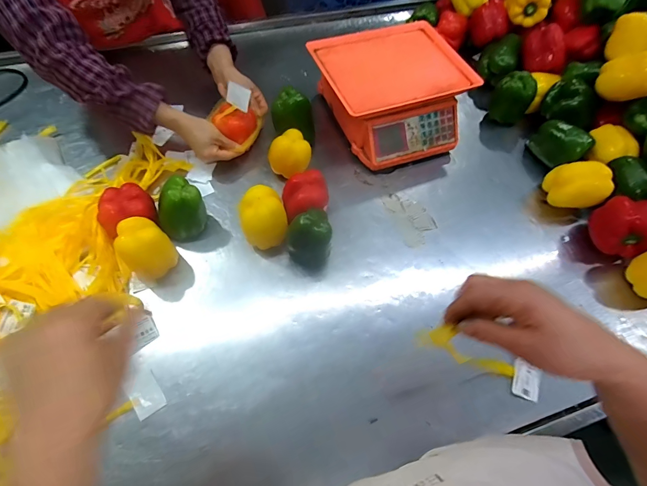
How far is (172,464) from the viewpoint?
46.0 cm

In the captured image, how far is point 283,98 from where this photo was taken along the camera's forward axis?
67.9 centimetres

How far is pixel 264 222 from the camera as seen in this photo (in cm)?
54.9

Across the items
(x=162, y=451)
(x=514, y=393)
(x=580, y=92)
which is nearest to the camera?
(x=162, y=451)

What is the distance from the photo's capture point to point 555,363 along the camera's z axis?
28.2 cm

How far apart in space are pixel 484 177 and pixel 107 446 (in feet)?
2.614

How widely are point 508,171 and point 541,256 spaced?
0.198 metres

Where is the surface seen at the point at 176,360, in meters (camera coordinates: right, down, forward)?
(-0.226, 0.182, 0.534)

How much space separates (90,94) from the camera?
1.898 ft

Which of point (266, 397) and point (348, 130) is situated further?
point (348, 130)

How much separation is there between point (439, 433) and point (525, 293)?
1.011 feet

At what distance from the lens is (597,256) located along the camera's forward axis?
2.179 feet

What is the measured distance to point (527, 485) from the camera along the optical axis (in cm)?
23.3

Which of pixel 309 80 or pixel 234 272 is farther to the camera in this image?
pixel 309 80

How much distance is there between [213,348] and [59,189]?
0.419m

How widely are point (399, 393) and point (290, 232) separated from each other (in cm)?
29.4

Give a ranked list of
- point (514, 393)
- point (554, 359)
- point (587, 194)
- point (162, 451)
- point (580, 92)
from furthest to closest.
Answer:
1. point (580, 92)
2. point (587, 194)
3. point (514, 393)
4. point (162, 451)
5. point (554, 359)

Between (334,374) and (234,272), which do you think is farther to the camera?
(234,272)

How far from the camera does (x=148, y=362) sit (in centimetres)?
52.6

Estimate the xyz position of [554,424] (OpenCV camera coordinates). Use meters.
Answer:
(0.334, 0.263, 0.500)

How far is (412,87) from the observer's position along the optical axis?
2.279ft

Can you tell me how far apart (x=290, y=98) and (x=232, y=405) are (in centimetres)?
54.3

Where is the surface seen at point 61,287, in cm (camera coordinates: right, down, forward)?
(-41.4, 7.0, 54.5)
